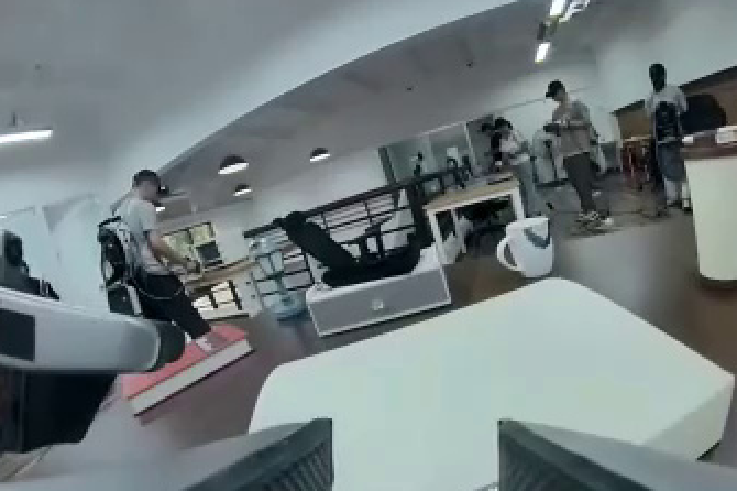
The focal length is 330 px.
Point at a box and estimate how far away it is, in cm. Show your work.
Location: (337, 307)
Endpoints: (313, 318), (443, 274)
Apparent size = √((443 − 313)² + (318 − 274)²) = 137 px
Physical size ≈ 23.9 cm
Distance from the camera = focal length × physical size ÷ apparent size = 330 × 23.9 ÷ 137 = 57.6 cm
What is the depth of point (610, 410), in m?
0.164
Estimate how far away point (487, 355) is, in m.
0.261
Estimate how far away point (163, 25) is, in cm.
259.7
